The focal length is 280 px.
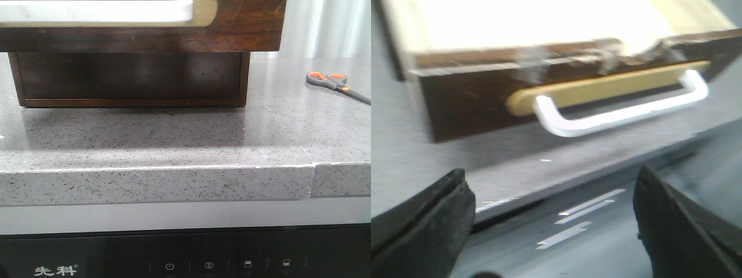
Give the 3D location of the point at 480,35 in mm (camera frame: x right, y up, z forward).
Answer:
(-69, 82, 258)

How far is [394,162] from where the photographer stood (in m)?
0.30

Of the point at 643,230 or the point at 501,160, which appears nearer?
the point at 643,230

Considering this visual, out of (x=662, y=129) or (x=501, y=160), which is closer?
(x=501, y=160)

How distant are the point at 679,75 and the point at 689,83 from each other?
1.2cm

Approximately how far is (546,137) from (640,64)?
17.1 cm

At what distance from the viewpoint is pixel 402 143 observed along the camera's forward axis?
0.31 m

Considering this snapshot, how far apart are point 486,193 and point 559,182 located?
85mm

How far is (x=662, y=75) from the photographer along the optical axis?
0.25m

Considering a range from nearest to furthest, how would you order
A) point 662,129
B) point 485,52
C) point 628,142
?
point 485,52, point 628,142, point 662,129

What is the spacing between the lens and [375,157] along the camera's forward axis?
296 millimetres

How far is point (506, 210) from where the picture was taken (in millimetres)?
333

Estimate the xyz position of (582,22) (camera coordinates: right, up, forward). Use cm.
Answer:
(2.7, 11.3, 30.9)

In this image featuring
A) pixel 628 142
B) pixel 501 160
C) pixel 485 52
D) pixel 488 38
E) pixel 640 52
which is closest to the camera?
pixel 485 52

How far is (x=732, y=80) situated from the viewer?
21.03 inches

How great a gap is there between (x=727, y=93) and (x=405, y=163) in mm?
516

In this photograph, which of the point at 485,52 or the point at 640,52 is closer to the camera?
the point at 485,52

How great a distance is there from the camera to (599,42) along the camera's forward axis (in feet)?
0.64

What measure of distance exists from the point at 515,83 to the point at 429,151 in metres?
0.18

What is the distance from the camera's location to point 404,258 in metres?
0.07

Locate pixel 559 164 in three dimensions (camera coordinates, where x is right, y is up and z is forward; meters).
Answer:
(0.003, -0.047, 0.346)

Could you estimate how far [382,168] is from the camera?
29.1cm

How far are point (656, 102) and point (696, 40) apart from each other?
5.9 cm
